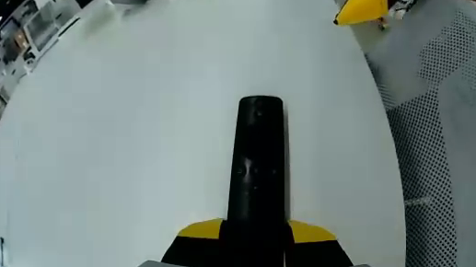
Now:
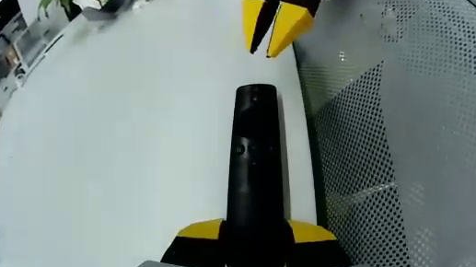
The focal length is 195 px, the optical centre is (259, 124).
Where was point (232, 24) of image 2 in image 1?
[297, 25]
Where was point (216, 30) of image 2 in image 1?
[282, 30]
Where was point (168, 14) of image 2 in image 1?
[214, 3]
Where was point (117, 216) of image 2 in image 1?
hidden
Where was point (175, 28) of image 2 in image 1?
[229, 20]
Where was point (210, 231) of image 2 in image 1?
on the gripper
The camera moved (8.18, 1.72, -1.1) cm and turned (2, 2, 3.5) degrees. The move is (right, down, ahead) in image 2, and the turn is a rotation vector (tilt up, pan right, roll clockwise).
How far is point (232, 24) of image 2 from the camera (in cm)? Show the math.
Match in image 1: (297, 25)
Lens distortion: too large to triangulate
Estimated depth ≈ 28.2 cm
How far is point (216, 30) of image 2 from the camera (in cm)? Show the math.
Match in image 1: (282, 30)
Lens distortion: too large to triangulate
Estimated depth ≈ 27.2 cm
